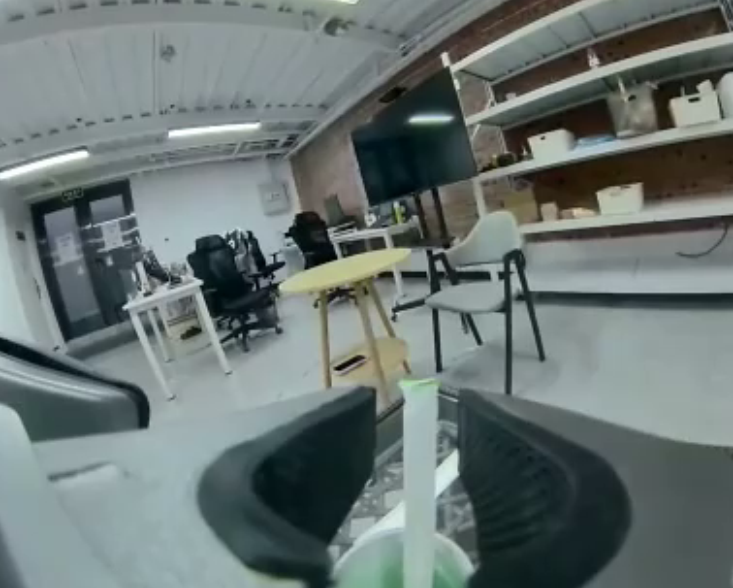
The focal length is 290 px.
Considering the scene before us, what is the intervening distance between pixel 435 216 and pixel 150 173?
16.156 ft

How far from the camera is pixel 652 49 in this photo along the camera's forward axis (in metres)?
0.954

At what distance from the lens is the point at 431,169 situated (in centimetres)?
183.9

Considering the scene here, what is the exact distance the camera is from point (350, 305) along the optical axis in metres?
3.364

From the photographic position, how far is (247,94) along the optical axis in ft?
10.724

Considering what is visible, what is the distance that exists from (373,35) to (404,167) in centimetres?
179.0

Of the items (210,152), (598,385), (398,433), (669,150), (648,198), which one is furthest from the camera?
(210,152)

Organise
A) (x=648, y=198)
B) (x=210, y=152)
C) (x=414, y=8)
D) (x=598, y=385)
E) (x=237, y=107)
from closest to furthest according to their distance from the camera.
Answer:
(x=598, y=385), (x=648, y=198), (x=414, y=8), (x=237, y=107), (x=210, y=152)

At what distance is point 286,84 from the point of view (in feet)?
10.697

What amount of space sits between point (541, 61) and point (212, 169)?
538.8 centimetres

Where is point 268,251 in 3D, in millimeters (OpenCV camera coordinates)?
(-1898, -785, 5581)

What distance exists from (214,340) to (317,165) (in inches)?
147.98

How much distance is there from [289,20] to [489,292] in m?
2.748

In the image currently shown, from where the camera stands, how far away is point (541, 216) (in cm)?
172.6

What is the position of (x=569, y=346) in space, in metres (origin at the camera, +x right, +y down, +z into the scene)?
(1.075, 0.319, 1.366)

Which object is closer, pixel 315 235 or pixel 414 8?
pixel 414 8

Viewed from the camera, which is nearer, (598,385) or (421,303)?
(598,385)

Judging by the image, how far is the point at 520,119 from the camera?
6.235 feet

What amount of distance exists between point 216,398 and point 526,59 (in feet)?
11.288

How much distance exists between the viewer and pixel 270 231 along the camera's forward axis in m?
5.559

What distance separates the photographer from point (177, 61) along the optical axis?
216.4 centimetres

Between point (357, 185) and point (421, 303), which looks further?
point (357, 185)

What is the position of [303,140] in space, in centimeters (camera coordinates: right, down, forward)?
(-116.7, -261.8, 467.5)
